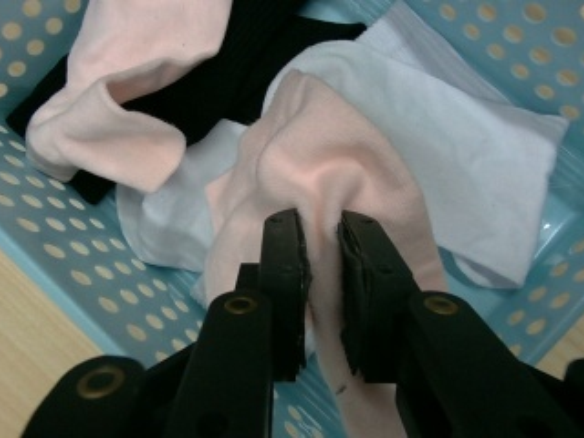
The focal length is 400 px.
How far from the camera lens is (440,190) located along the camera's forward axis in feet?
0.615

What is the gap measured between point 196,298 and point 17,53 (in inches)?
6.11

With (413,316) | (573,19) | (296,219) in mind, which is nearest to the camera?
(413,316)

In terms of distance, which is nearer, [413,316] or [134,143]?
[413,316]

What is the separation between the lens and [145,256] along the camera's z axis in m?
0.198

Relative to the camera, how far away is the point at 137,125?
0.156 m

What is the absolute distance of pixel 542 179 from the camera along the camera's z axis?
18.6 cm

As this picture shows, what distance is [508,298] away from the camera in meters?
0.203

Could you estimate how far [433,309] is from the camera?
0.231ft

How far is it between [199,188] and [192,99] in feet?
0.147

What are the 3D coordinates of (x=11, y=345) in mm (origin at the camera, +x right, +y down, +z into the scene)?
(-160, 72, 221)

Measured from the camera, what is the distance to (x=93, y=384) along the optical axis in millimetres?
56

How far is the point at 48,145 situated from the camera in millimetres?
176

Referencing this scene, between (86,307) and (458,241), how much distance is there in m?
0.162

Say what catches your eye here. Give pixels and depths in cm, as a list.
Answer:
- pink cloth (312,172): 11.5 cm
- black cloth (263,55): 19.8 cm
- white cloth (462,156): 18.8 cm

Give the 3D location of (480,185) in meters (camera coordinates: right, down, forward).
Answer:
(0.089, -0.016, 0.188)
